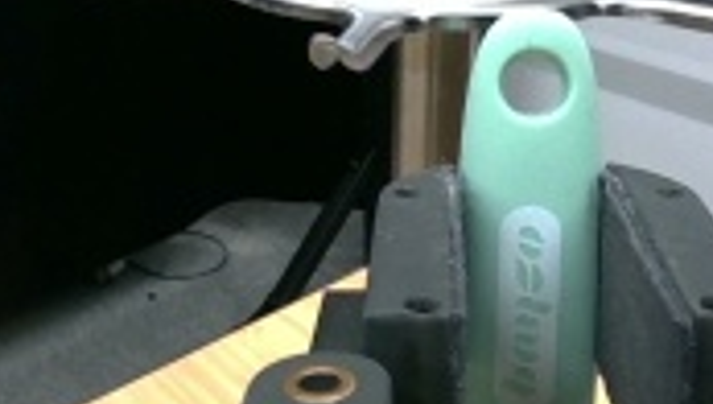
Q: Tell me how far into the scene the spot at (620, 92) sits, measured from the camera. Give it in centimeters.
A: approx. 165.2 centimeters
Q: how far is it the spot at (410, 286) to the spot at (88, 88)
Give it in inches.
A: approx. 66.0 inches
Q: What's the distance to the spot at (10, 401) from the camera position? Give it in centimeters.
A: approx. 162.6 centimeters
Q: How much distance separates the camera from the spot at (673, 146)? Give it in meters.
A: approx. 1.603 meters
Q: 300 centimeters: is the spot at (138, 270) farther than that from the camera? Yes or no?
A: no
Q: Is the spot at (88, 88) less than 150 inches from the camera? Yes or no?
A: yes
